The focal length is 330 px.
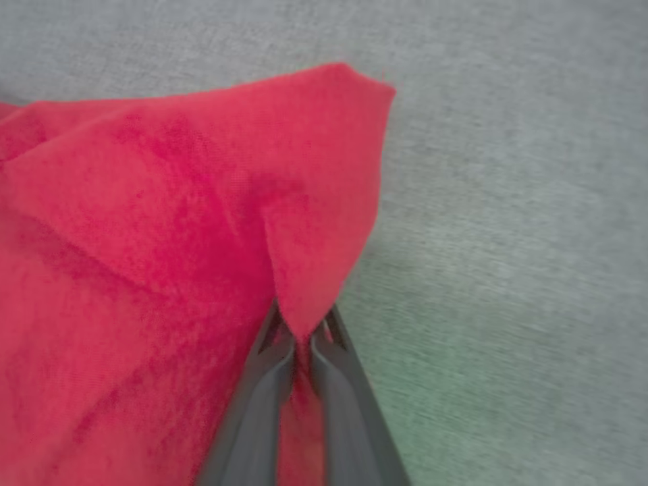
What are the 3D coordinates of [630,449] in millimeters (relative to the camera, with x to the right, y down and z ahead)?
(107, 72, 119)

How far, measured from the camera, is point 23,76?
0.443ft

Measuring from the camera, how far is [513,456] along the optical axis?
0.120m

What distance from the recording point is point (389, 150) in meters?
0.129

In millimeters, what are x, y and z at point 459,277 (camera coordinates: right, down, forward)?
(48, 12, 124)

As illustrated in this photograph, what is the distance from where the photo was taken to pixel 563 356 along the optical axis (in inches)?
4.78

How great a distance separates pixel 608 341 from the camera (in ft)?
0.399

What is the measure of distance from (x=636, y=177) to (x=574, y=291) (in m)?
0.050

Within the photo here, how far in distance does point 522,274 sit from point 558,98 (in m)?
0.070

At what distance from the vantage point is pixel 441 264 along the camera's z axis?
0.408ft

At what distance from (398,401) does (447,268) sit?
5.1 cm

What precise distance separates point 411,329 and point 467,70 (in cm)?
10.2

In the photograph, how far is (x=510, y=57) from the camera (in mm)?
134

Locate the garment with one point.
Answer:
(100, 256)

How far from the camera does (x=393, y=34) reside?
5.33 inches
